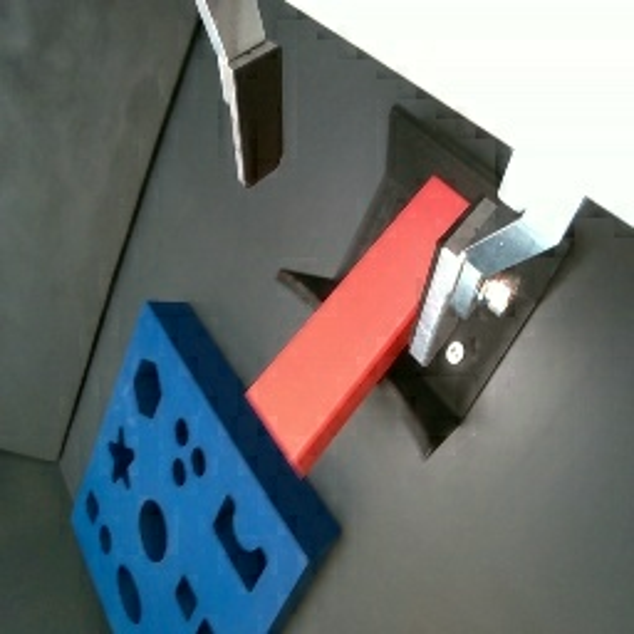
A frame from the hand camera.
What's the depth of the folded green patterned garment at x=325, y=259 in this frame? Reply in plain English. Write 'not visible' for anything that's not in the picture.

not visible

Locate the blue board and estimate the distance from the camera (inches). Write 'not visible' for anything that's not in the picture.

x=186, y=484, 12.9 inches

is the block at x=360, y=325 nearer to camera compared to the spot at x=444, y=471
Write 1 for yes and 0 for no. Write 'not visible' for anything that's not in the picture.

1

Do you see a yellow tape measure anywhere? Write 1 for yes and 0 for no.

0

